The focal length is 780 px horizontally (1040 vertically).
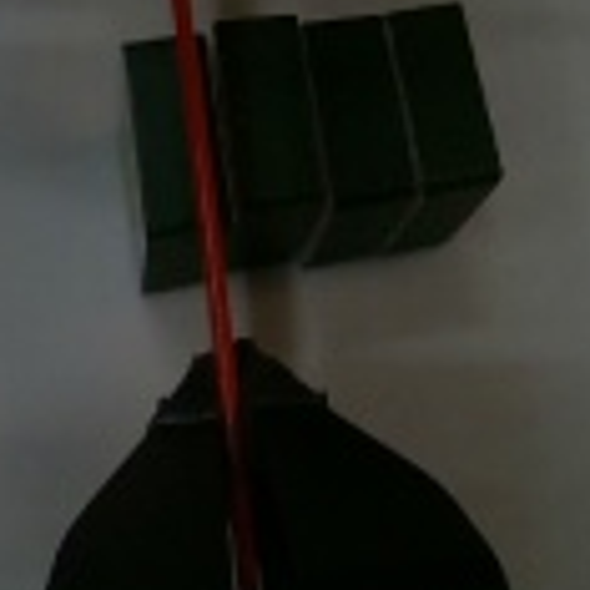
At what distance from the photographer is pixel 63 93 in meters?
0.191

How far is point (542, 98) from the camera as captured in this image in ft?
0.709

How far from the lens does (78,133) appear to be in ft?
0.623

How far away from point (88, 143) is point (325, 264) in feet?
0.207

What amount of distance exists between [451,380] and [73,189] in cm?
9.9

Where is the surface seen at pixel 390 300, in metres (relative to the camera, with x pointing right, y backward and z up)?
(0.023, -0.197, -0.001)

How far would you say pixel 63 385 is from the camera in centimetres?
17.7

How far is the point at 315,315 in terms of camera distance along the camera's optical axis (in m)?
0.192

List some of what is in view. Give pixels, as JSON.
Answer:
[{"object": "blade", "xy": [189, 22]}, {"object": "roll", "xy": [315, 148]}]

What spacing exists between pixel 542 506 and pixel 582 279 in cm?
4.6

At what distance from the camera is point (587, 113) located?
0.715 feet

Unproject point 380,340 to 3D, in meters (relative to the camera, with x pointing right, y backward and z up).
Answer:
(0.021, -0.194, -0.008)

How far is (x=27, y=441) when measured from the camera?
6.81 inches

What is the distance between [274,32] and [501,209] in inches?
3.00

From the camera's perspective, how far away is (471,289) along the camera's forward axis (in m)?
0.202
